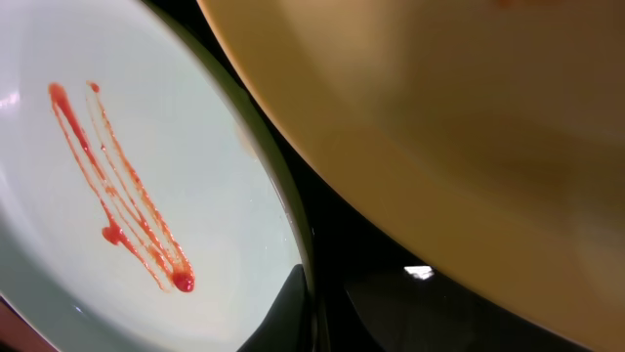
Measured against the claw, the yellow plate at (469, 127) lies right.
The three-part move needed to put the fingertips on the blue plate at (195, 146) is 0.04 meters to the left, 0.04 meters up and 0.02 meters forward.
